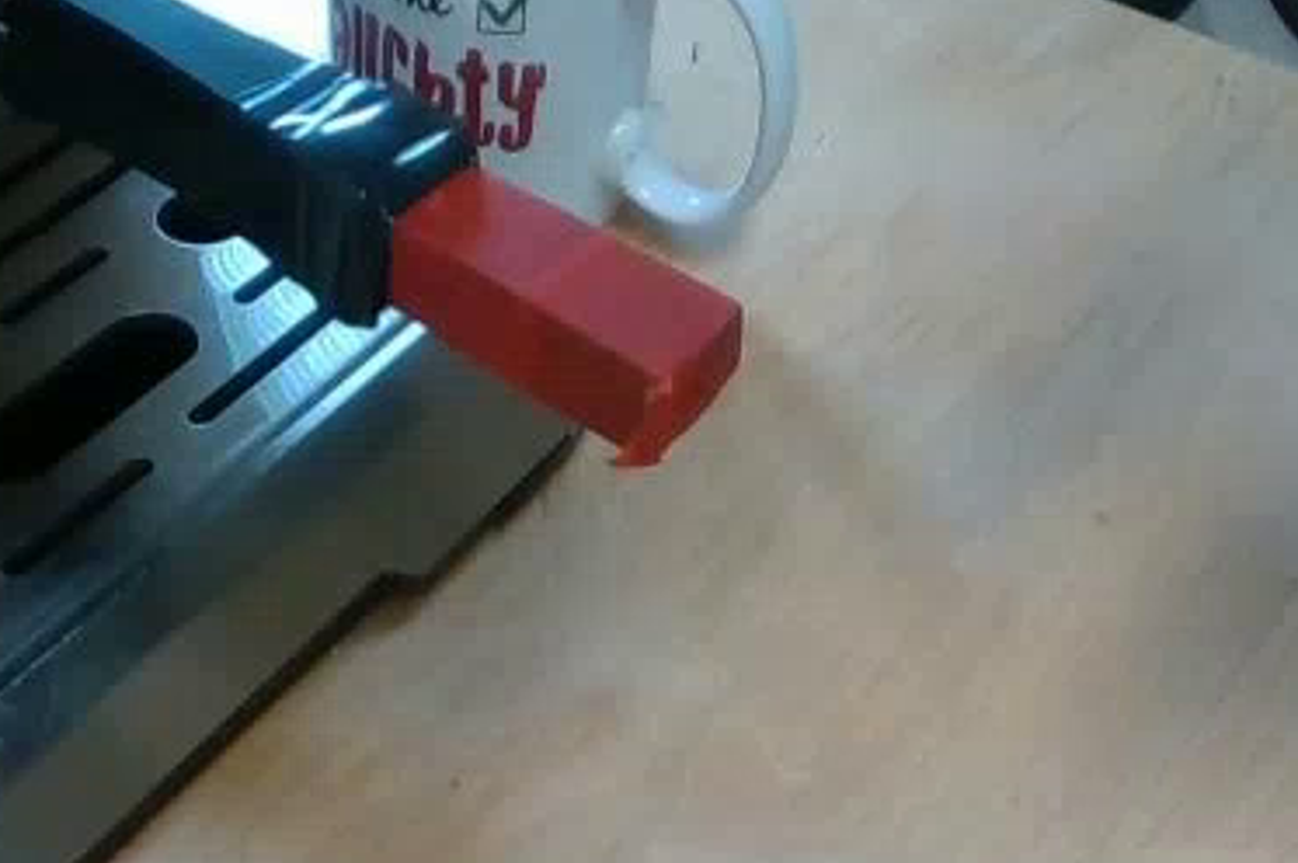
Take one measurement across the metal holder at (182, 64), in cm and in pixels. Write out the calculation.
Actual size ≈ 2.8 cm
Edge pixels: (213, 232), (311, 60)
Size in pixels = sqrt((311 - 213)^2 + (232 - 60)^2) = 198 px
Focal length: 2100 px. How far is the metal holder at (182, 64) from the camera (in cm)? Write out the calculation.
Distance from the camera = focal length * actual size / size in pixels = 2100 * 2.8 / 198 = 29.7 cm
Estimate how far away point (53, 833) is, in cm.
35.7
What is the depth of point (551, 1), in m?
0.48
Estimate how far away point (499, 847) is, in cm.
40.6
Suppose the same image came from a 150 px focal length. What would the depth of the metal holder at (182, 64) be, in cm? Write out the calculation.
Distance from the camera = focal length * actual size / size in pixels = 150 * 2.8 / 198 = 2.1 cm
